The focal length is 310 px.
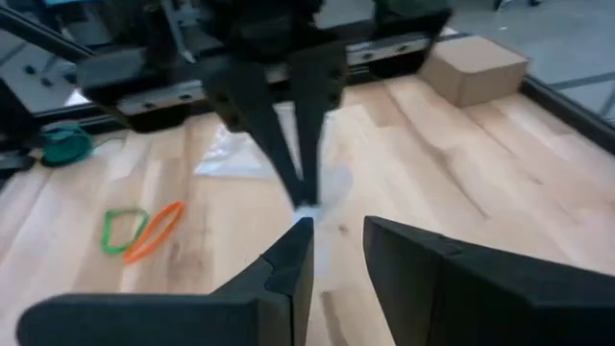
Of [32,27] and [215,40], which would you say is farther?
[32,27]

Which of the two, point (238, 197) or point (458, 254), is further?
point (238, 197)

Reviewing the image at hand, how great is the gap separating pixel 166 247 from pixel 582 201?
42.2 centimetres

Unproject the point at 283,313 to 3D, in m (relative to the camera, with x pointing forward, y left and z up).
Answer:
(0.060, 0.005, -0.027)

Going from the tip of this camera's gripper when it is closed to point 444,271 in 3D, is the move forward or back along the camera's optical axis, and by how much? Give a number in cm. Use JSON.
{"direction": "back", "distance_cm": 4.8}

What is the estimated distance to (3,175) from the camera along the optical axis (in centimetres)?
42.2

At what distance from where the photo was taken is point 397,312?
0.234 feet

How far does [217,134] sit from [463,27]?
8.968ft

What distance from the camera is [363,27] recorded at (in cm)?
15.9

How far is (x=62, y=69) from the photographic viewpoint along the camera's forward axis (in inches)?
97.29

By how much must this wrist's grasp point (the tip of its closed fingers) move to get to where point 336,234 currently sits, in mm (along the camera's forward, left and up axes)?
(198, -17, -40)

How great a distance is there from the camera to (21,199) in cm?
38.4

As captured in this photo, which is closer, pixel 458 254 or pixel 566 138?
pixel 458 254

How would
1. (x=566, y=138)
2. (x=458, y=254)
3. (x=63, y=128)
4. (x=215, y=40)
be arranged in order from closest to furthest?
(x=458, y=254)
(x=215, y=40)
(x=566, y=138)
(x=63, y=128)

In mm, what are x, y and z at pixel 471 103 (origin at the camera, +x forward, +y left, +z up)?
(443, -233, 102)

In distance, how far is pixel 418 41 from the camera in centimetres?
16.9

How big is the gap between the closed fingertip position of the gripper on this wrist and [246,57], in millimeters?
96

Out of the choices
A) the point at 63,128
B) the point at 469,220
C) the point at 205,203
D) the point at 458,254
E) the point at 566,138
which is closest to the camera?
the point at 458,254

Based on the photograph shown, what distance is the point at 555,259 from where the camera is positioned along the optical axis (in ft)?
0.881

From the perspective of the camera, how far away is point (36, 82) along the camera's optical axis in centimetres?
230.6

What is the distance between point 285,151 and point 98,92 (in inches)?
3.58

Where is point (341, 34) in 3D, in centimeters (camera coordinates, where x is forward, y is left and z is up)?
(15.7, -1.7, 7.1)

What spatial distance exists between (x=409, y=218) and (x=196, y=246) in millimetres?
216

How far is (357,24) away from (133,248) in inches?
11.68

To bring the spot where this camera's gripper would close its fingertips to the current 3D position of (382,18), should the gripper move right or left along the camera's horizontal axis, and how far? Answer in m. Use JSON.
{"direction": "right", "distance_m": 0.026}

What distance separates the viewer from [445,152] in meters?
0.379

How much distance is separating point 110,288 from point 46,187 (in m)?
0.209
